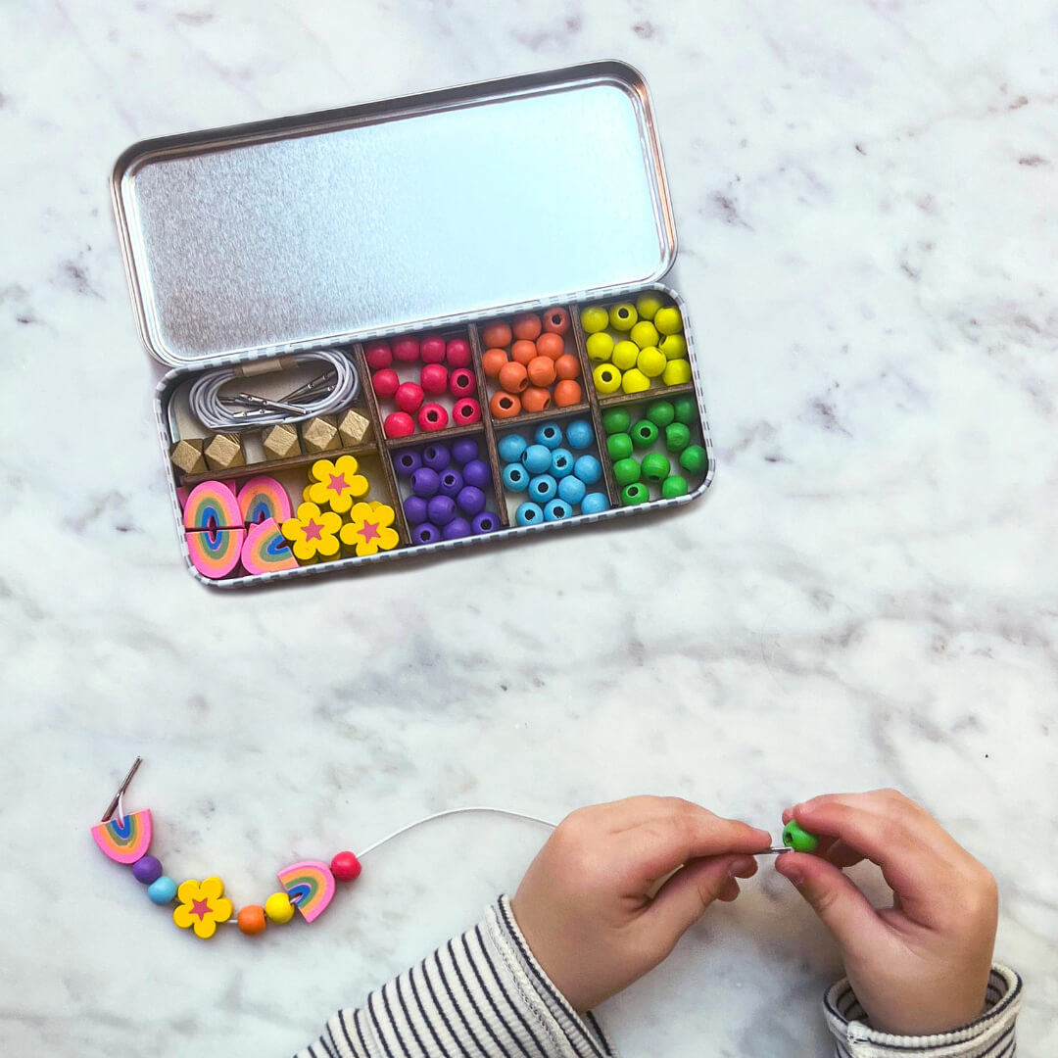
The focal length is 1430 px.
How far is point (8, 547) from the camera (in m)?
0.479
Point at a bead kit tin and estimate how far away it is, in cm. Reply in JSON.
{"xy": [411, 324], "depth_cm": 47.2}
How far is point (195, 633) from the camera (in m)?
0.476
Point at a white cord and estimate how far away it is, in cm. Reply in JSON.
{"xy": [280, 408], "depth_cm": 47.9}
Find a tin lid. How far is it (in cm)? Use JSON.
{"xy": [396, 215], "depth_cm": 48.1}
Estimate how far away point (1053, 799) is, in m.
0.469
